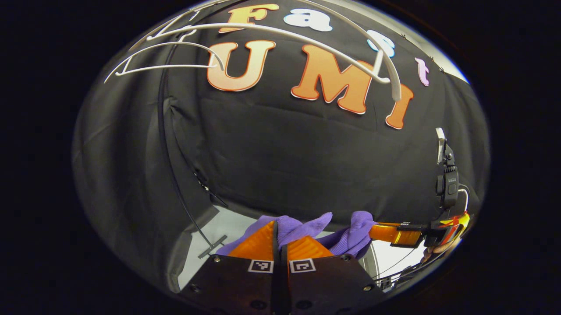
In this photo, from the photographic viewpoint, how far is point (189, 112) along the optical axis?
0.604m

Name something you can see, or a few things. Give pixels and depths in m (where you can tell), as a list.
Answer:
- white hangers (184,52)
- purple garment (306,232): 0.112 m

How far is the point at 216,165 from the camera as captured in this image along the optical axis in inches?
31.19

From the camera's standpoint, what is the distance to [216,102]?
56.1 centimetres

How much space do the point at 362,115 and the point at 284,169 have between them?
0.453 metres

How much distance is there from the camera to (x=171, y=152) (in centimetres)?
64.3

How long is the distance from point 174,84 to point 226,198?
939 millimetres

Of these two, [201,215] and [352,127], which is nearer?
[352,127]

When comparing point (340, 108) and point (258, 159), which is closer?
point (340, 108)

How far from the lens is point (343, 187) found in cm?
64.9

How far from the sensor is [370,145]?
1.627 feet

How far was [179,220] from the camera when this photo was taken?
727 millimetres

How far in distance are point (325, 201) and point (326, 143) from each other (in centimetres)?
39.3

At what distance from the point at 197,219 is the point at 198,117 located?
2.880ft

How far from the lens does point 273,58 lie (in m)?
0.397

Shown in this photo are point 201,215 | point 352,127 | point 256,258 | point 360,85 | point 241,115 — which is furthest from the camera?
point 201,215

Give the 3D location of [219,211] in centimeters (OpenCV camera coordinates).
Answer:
(-53.1, 51.5, 107.6)

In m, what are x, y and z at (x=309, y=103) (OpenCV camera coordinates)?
(0.111, -0.240, 0.477)
